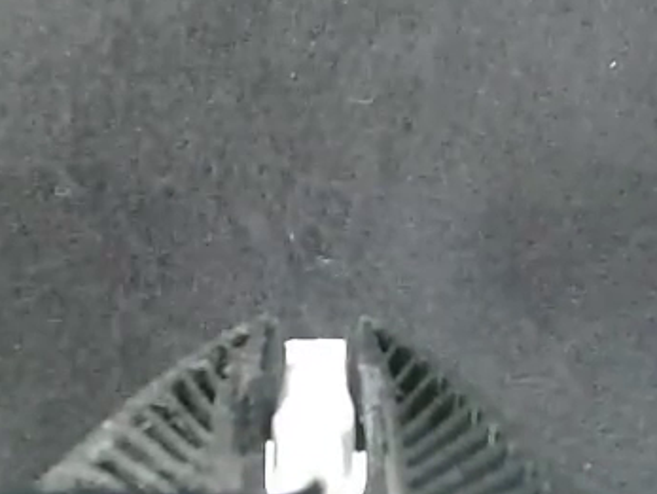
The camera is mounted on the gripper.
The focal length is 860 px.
Q: Point to the small white plug. Write "not visible" for anything that's not in the picture.
A: (x=313, y=436)
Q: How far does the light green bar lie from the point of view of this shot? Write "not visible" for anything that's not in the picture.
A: not visible
